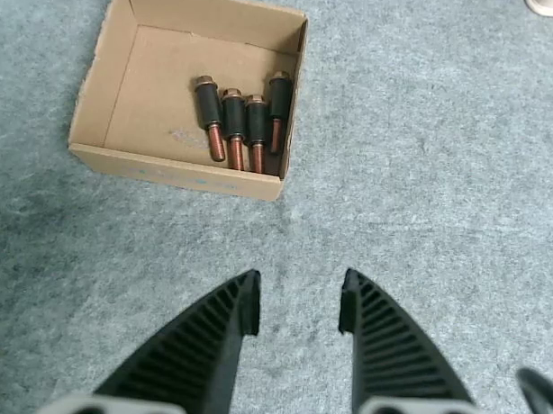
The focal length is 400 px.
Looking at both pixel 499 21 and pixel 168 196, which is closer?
pixel 168 196

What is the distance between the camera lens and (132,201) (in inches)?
13.06

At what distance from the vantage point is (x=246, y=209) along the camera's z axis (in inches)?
13.27

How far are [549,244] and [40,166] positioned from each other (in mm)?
434

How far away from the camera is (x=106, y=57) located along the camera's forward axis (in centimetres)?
32.7

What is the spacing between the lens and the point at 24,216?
0.32m

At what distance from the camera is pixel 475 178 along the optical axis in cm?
36.2

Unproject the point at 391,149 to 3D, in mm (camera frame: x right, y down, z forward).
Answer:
(104, -52, 363)

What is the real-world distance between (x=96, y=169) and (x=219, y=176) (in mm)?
103

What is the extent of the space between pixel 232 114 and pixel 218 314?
25.7 centimetres

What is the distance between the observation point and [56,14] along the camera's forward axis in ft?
1.23

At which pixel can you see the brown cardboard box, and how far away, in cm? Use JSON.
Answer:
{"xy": [164, 166], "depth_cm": 29.5}

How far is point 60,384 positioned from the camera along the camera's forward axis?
29.2cm

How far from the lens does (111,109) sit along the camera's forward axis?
0.35 m

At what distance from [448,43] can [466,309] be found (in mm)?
257

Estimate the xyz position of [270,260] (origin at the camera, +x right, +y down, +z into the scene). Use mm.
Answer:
(-5, 43, 327)

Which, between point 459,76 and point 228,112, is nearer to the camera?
point 228,112

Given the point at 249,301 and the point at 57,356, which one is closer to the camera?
the point at 249,301
